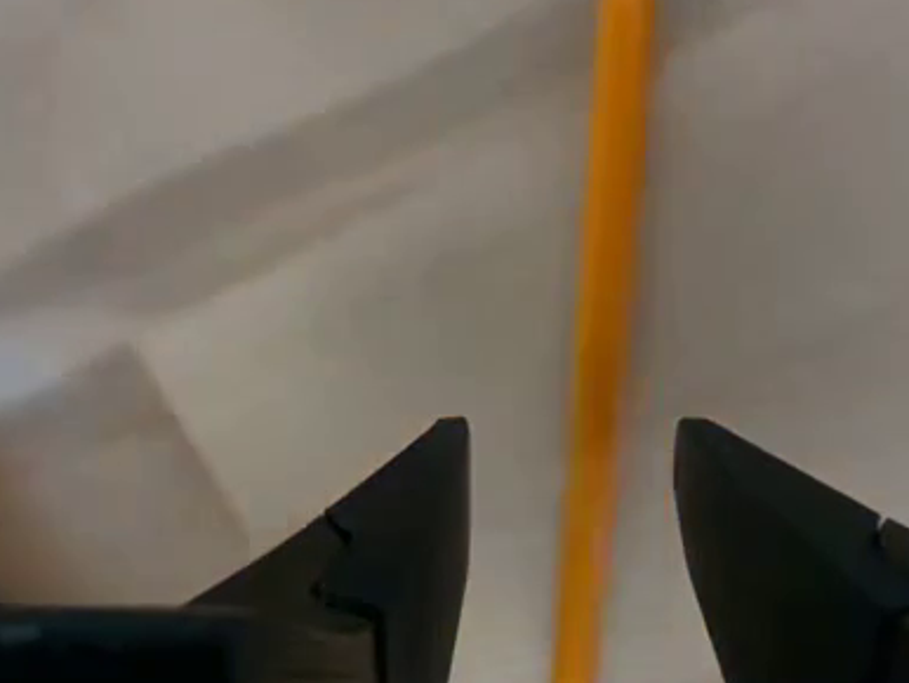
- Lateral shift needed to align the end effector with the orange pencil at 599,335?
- Right: 0.7 cm.
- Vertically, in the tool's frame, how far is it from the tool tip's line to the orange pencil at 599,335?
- Up: 1.4 cm.
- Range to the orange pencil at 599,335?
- 11.4 cm.
